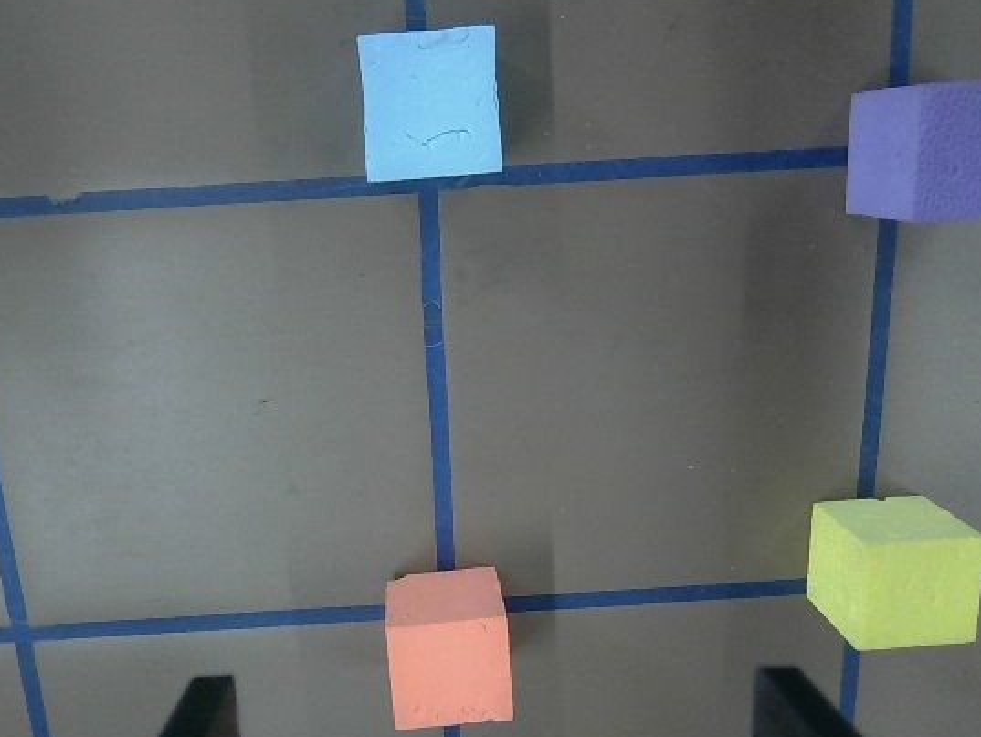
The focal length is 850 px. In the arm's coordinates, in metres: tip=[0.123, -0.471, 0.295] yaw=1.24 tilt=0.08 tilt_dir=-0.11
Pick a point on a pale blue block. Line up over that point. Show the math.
Pale blue block: at (430, 81)
Going straight down, the gripper lands at: (441, 389)
Offset right in the picture: about -0.004 m
Offset up in the picture: about 0.145 m
Picture right, in the arm's axes = (cos(yaw), sin(yaw)) = (cos(1.24), sin(1.24)) = (0.325, 0.946)
Picture up, in the arm's axes = (-sin(yaw), cos(yaw)) = (-0.946, 0.325)
Move = offset right * picture right + offset up * picture up = -0.004 * (0.325, 0.946) + 0.145 * (-0.946, 0.325) = (-0.138, 0.043) m
Target = tip + move = (0.123, -0.471) + (-0.138, 0.043) = (-0.015, -0.428) m
Length of the move = sqrt((-0.138)^2 + 0.043^2) = 0.145 m
Lined up already (within 0.02 m)? 0.145 >= 0.02, so no
